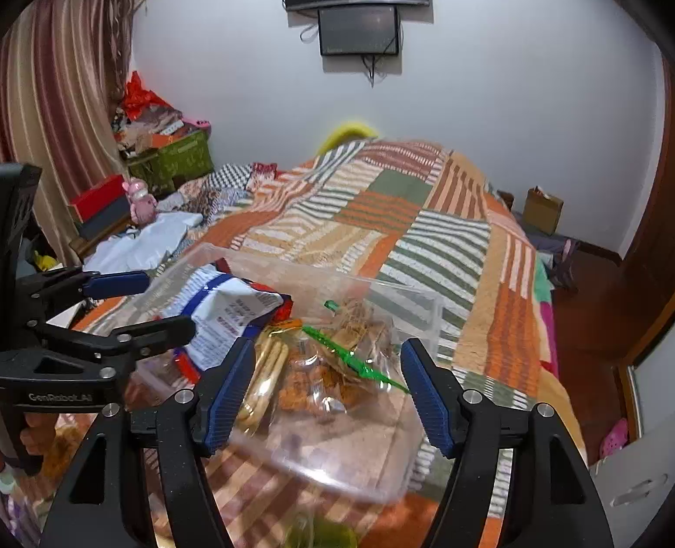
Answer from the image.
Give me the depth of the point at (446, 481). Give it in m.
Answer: 0.141 meters, roughly.
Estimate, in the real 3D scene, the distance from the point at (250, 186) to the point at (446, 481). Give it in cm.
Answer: ~102.6 centimeters
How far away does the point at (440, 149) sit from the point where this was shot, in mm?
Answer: 608 millimeters.
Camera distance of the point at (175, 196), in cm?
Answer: About 99.4 centimeters.
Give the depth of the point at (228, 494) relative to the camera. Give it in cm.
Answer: Its depth is about 13.4 centimeters.
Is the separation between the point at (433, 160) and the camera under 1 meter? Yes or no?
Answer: yes
